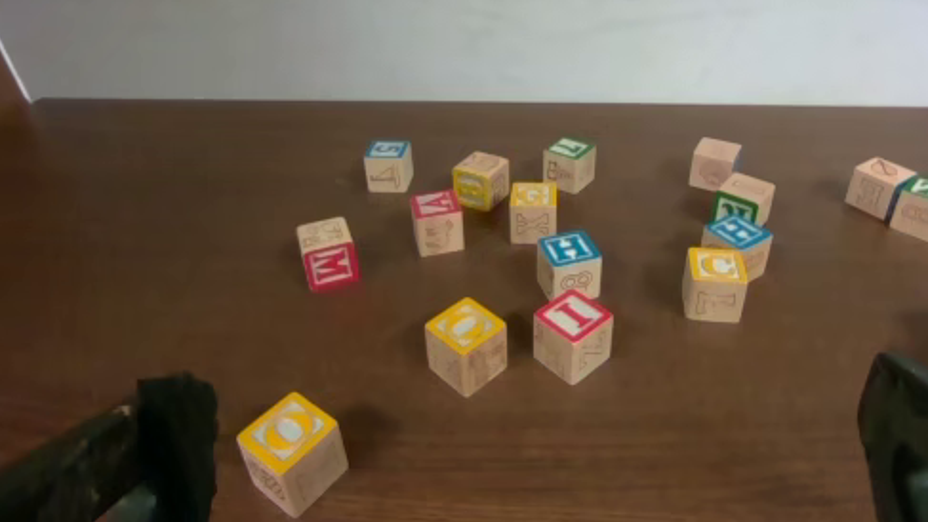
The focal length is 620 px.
**To bring the block at pixel (292, 446) horizontally closer to the cube at pixel (465, 332), is moving it leftward in the image the wrong way?**
Yes.

**Is the block at pixel (292, 446) closer to the image's right edge than to its left edge?**
No.

**If you swept your eyes down from the top edge of the picture, which of the block at pixel (292, 446) or the cube at pixel (465, 332) would you come to first?**
The cube.

**If a banner gradually covered the image from the top down, which of the block at pixel (292, 446) or the cube at pixel (465, 332) would be hidden first?**
The cube.

